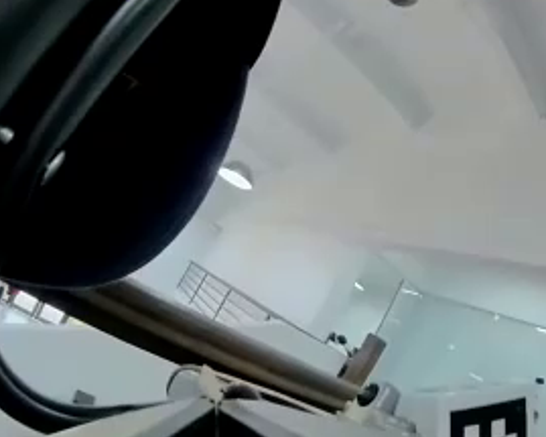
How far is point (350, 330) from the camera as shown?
14.327 ft

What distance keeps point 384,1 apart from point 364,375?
3296mm

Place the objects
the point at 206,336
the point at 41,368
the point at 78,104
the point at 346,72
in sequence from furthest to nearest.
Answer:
the point at 346,72 > the point at 41,368 > the point at 206,336 > the point at 78,104

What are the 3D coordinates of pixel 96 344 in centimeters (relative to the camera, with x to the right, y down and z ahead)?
(-113.2, 82.2, 166.6)

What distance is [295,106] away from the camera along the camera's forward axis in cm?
410.8

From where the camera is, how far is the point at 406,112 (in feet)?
11.237

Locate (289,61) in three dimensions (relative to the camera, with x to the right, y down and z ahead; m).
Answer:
(0.237, -1.863, 3.532)

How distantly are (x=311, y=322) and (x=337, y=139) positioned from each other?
8.046 ft

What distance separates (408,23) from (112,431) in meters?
3.298

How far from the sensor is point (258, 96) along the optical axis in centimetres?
422.9

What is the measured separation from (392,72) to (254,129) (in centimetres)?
224.7

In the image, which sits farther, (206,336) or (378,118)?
(378,118)

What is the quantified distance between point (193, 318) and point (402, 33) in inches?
125.64

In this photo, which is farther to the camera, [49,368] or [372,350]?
[372,350]

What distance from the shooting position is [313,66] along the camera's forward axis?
3437mm

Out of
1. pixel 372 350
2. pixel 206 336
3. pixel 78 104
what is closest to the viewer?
pixel 78 104

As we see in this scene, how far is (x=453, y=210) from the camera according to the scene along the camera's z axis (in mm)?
2891

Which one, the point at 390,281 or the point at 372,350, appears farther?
the point at 390,281

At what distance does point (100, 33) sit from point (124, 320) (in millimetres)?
357

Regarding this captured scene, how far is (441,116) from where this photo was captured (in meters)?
3.239

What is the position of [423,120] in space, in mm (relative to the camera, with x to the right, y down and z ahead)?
(1732, -1118, 3416)

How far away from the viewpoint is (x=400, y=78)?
3079mm

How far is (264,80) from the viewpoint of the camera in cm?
393.1
